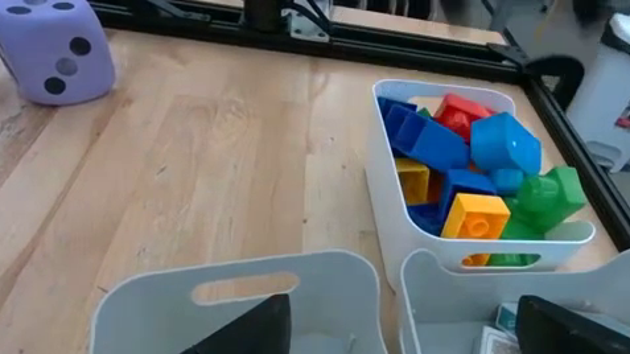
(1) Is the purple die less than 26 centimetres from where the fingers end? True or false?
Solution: false
